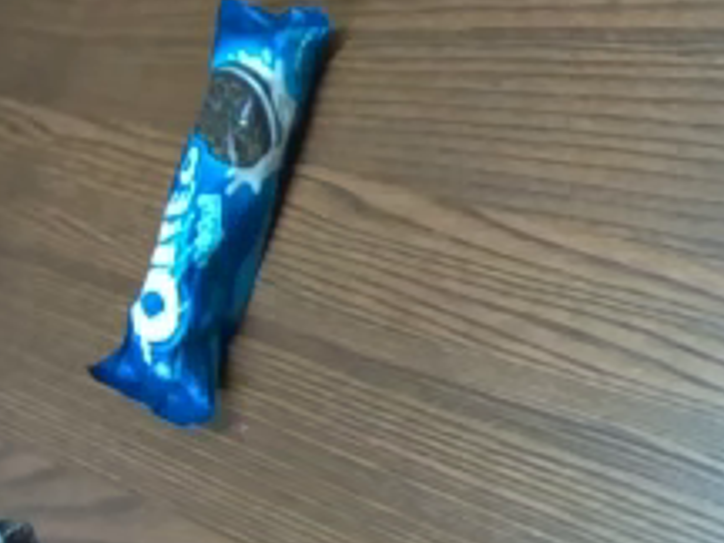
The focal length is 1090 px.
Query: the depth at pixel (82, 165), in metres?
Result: It's roughly 0.588 metres from the lens.
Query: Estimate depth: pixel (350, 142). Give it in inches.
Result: Roughly 19.9 inches.
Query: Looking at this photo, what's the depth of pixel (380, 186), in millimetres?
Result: Approximately 492 millimetres.
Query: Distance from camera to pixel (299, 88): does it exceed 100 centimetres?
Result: nope
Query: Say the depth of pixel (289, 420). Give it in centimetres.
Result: Roughly 48.8 centimetres from the viewpoint.
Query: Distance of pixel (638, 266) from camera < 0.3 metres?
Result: nope
